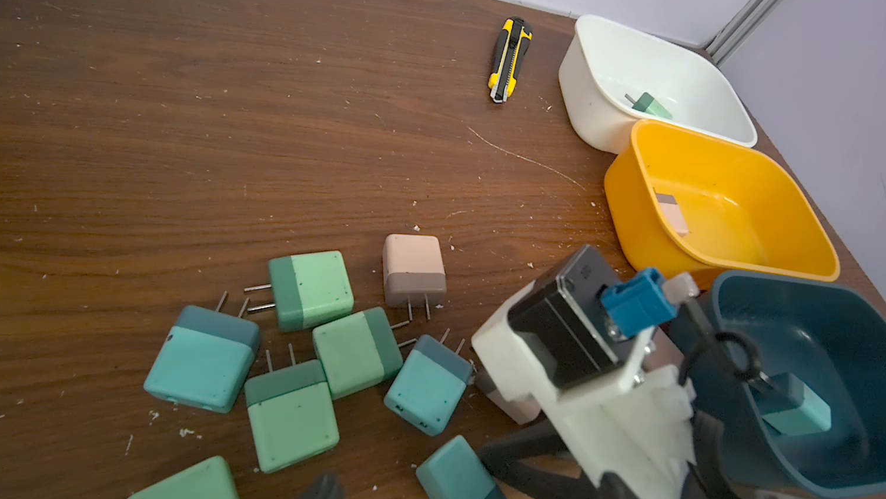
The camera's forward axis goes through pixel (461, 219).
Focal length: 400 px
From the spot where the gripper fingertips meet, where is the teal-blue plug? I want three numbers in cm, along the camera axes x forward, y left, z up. 12.0, 0.4, -5.9
